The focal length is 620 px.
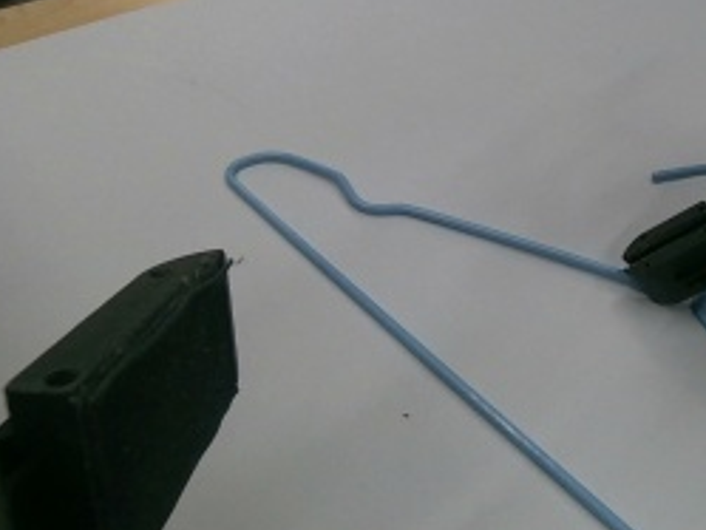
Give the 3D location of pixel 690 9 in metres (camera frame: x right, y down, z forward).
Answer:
(0.243, -0.185, 0.410)

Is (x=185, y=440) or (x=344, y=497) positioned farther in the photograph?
(x=344, y=497)

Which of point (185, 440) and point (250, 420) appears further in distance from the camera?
point (250, 420)

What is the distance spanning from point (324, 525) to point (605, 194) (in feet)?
0.66

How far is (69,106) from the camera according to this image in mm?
345

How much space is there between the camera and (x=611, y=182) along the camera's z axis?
296 millimetres

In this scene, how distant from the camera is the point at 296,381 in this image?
232 millimetres

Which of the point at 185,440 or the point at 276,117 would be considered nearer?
the point at 185,440

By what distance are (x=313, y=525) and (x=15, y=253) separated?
17.5 centimetres

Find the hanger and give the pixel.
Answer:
(452,384)

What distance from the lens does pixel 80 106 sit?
0.34m

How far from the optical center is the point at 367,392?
228 mm

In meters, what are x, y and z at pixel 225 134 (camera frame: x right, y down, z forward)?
(-0.065, -0.068, 0.327)

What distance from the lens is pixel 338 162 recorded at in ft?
1.02

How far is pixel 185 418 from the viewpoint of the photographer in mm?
85

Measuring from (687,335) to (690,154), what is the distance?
122 millimetres

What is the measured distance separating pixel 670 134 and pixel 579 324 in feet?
0.49

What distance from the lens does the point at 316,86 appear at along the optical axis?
355 millimetres
